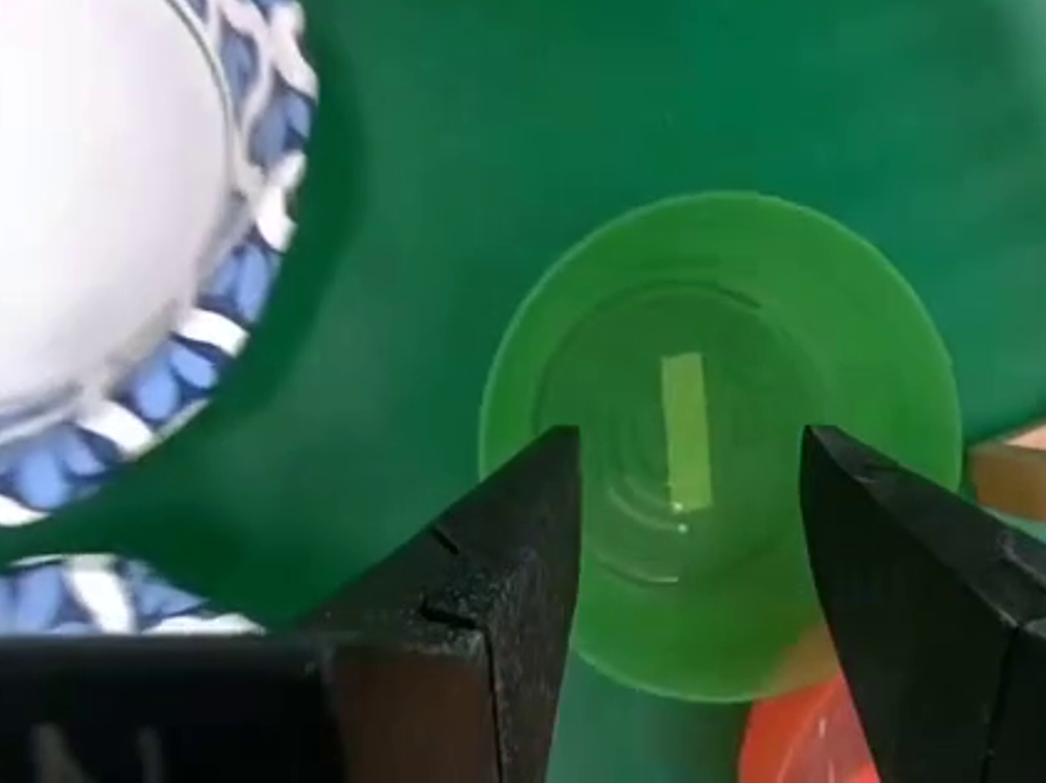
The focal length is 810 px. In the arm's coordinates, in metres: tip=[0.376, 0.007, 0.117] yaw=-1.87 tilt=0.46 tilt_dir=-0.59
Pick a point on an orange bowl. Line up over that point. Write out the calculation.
Orange bowl: at (818, 739)
Spot straight below the gripper: (616, 437)
Error right in the image: about 0.046 m
Error up in the image: about -0.072 m
Image right, in the arm's axes = (cos(yaw), sin(yaw)) = (cos(-1.87), sin(-1.87)) = (-0.295, -0.956)
Image up, in the arm's axes = (-sin(yaw), cos(yaw)) = (0.956, -0.295)
Move = error right * image right + error up * image up = 0.046 * (-0.295, -0.956) + (-0.072) * (0.956, -0.295) = (-0.082, -0.023) m
Target = tip + move = (0.376, 0.007) + (-0.082, -0.023) = (0.294, -0.016) m
Distance to move = sqrt((-0.082)^2 + (-0.023)^2) = 0.085 m
Lined up before the move (within 0.02 m)? 0.085 >= 0.02, so no
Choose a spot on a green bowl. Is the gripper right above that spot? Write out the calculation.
Green bowl: at (714, 431)
Spot straight below the gripper: (616, 437)
Error right in the image: about 0.029 m
Error up in the image: about 0.002 m
Image right, in the arm's axes = (cos(yaw), sin(yaw)) = (cos(-1.87), sin(-1.87)) = (-0.295, -0.956)
Image up, in the arm's axes = (-sin(yaw), cos(yaw)) = (0.956, -0.295)
Move = error right * image right + error up * image up = 0.029 * (-0.295, -0.956) + 0.002 * (0.956, -0.295) = (-0.007, -0.028) m
Target = tip + move = (0.376, 0.007) + (-0.007, -0.028) = (0.369, -0.021) m
Distance to move = sqrt((-0.007)^2 + (-0.028)^2) = 0.029 m
Lined up (within 0.02 m)? 0.029 >= 0.02, so no
